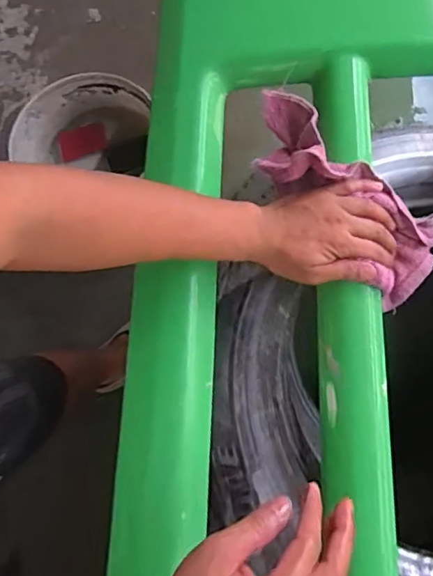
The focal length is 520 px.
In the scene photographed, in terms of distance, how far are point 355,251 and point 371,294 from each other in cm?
4.9

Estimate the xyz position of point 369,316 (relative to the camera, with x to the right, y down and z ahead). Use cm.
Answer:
(15.6, 2.6, 53.0)

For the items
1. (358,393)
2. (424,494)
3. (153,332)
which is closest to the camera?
(358,393)

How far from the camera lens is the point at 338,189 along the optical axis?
0.529 metres

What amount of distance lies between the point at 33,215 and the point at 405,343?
2.249 feet

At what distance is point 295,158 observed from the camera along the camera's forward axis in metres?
0.521

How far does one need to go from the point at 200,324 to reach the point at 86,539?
2.567 ft

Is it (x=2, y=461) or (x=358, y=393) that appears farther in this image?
(x=2, y=461)

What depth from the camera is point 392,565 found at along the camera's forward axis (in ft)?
1.698

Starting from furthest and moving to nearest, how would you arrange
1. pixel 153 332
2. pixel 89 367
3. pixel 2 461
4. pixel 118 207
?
pixel 89 367 → pixel 2 461 → pixel 153 332 → pixel 118 207

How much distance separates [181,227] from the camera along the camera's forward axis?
0.462 m

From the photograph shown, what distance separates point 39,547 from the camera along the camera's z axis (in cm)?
123.7

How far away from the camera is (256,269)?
0.581 m

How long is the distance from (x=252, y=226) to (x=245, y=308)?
4.08 inches

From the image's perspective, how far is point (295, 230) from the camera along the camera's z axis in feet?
1.671

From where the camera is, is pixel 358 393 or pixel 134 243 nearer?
pixel 134 243

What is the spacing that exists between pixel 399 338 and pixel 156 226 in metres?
0.592

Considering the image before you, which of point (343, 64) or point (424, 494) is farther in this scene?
point (424, 494)

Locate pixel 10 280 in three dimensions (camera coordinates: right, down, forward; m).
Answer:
(-0.474, -0.041, 1.372)

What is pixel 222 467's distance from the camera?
57.5 centimetres

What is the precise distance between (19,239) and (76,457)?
0.870 metres

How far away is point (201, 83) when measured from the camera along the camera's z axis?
0.604 meters

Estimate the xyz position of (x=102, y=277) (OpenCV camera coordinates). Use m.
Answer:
(-0.261, -0.043, 1.340)
